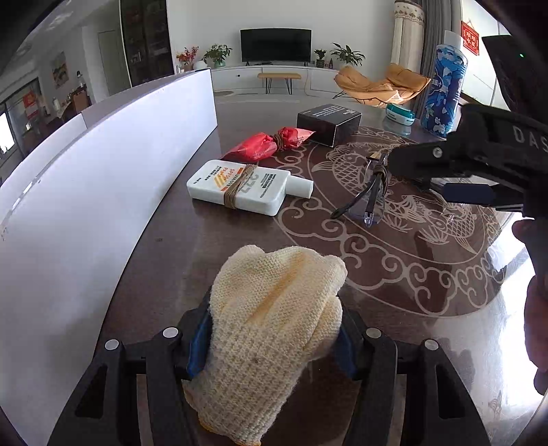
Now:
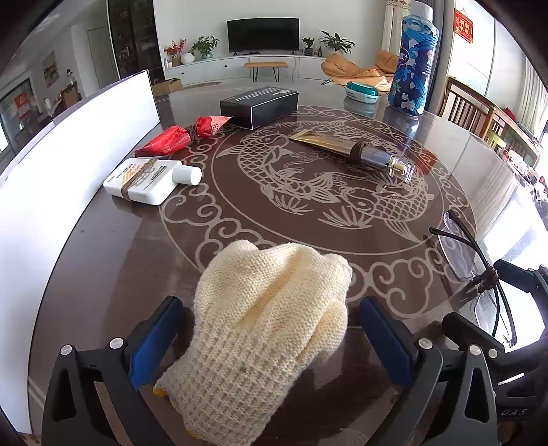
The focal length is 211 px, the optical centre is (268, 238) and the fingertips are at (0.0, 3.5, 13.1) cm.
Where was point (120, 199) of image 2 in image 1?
[208, 205]
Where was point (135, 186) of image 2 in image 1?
[243, 192]
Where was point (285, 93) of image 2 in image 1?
[353, 114]
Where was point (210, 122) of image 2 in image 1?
[296, 135]
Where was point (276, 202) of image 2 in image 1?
[386, 221]
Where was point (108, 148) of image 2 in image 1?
[175, 146]
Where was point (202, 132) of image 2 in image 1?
[289, 143]
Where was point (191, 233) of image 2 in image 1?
[323, 247]
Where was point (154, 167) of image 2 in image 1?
[256, 174]
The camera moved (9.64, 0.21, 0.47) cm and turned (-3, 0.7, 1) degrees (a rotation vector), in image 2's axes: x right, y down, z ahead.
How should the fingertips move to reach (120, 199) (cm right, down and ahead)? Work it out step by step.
Same point in image 1: (208, 205)
Lens distortion: too large to triangulate
Estimated depth: about 17.5 cm
Right of the camera: about -15.2 cm
Down from the camera: about -4.0 cm
Offset = (right, down, depth) - fingertips = (-15.2, -4.0, 17.5) - (0.0, 3.5, 13.1) = (-15.2, -7.5, 4.4) cm
Between the fingers? no
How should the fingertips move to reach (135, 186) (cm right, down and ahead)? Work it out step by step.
Same point in image 1: (243, 192)
Lens distortion: too large to triangulate
Estimated depth: about 15.6 cm
Right of the camera: about -11.7 cm
Down from the camera: about -4.6 cm
Offset = (right, down, depth) - fingertips = (-11.7, -4.6, 15.6) - (0.0, 3.5, 13.1) = (-11.7, -8.1, 2.5) cm
Between the fingers? no
